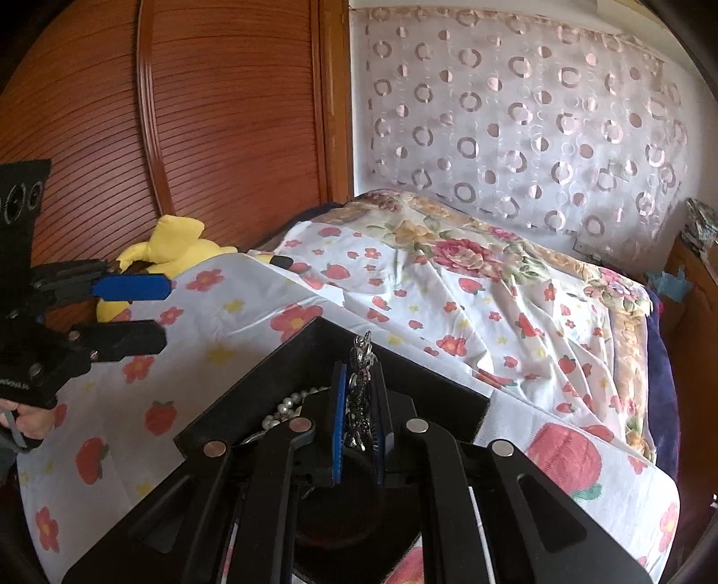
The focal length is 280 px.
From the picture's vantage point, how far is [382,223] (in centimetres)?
101.1

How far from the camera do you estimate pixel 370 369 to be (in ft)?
0.379

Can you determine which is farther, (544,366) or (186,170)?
(186,170)

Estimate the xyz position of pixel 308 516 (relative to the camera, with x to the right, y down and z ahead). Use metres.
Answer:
(-0.029, 0.126, 0.126)

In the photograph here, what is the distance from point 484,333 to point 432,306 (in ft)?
0.488

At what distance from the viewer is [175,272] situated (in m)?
0.545

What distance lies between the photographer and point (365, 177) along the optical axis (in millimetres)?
2074

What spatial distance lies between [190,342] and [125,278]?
13.2 centimetres

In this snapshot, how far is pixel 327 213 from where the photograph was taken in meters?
1.093

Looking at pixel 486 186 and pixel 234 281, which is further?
pixel 486 186

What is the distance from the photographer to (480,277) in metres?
0.784

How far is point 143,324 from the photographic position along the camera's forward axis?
0.329ft

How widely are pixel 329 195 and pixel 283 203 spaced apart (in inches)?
10.94

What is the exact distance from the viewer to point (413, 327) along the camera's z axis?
62.3 cm

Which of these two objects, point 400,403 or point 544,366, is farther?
point 544,366

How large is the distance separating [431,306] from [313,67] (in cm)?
102.8

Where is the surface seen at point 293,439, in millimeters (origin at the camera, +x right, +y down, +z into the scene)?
(-18, 39, 71)

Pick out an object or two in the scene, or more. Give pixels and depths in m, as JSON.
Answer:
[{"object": "black box", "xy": [287, 359], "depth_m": 0.176}]
